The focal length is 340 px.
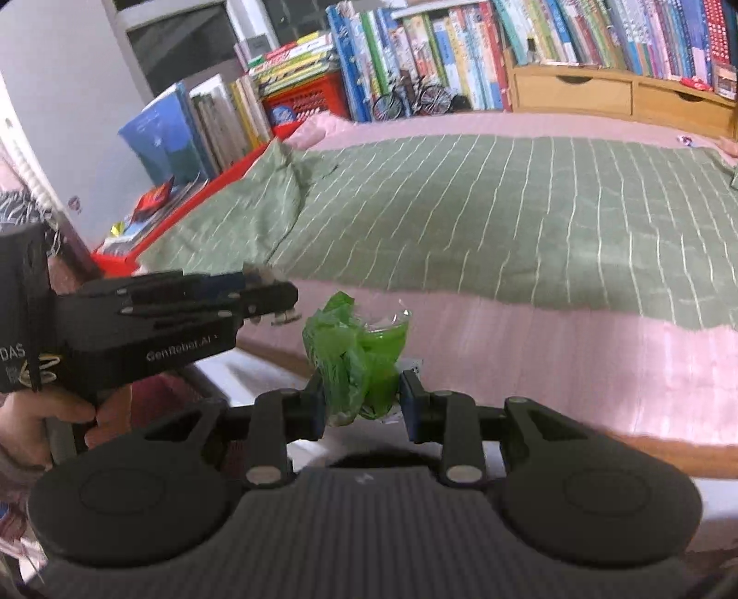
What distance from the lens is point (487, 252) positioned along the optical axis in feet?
0.93

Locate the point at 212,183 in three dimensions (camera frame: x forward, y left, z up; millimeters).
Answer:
(560, 276, 201)

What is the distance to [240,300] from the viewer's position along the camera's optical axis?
19.2cm

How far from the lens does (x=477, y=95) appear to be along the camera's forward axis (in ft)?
1.97

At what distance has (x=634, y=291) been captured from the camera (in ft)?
0.66

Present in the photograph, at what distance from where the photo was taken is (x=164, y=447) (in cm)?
5.8

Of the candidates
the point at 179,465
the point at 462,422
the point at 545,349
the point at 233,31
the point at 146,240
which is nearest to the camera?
the point at 179,465

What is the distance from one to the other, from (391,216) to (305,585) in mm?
356

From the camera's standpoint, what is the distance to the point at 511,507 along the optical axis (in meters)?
0.04

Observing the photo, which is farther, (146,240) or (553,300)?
(146,240)

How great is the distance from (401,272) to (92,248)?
0.72 metres

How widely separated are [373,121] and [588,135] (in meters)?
0.46

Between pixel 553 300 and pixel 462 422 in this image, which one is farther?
pixel 553 300

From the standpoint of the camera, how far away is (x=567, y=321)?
0.21 meters

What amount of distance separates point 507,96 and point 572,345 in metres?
0.56

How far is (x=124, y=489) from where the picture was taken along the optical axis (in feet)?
0.14

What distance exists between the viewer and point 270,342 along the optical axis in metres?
0.29

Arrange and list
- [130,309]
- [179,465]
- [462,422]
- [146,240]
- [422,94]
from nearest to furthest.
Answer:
[179,465], [462,422], [130,309], [146,240], [422,94]

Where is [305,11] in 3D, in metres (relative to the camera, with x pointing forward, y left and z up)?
(0.821, 0.192, 0.911)

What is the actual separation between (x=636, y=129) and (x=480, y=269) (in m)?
0.46

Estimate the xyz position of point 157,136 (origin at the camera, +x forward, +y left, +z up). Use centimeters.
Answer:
(57.3, 43.5, 33.2)

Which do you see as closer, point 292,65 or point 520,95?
point 520,95

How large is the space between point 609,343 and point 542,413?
6.22 inches
